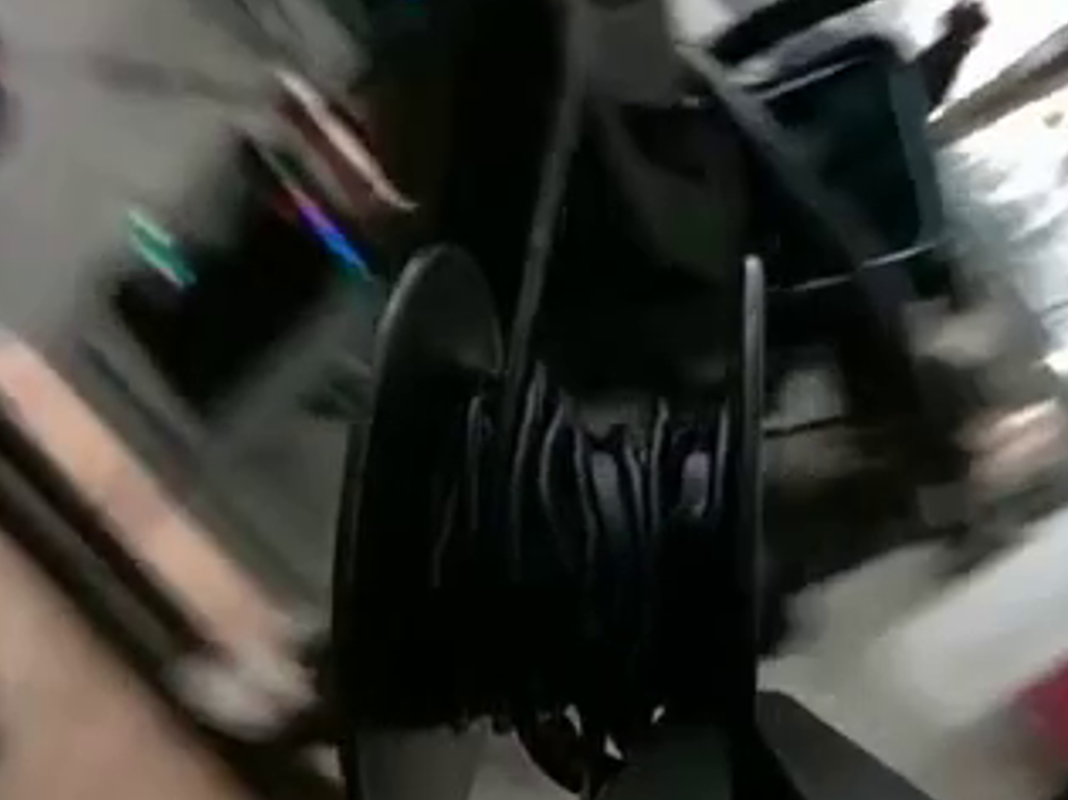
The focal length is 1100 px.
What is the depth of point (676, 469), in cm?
11.4
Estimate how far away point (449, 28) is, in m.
0.20
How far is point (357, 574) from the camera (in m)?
0.11
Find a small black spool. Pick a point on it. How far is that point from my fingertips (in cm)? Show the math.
Where the fingertips would meet: pixel (725, 746), depth ≈ 11.0 cm
Small black spool: pixel (544, 581), depth ≈ 11.2 cm
Ahead = object depth - fingertip depth = 11.2 - 11.0 = 0.2 cm
Right of the fingertips ≈ -1.8 cm
Down from the fingertips ≈ -1.6 cm
Distance = √(ahead² + right² + down²) = √(0.2² + (-1.8)² + (-1.6)²) = 2.4 cm
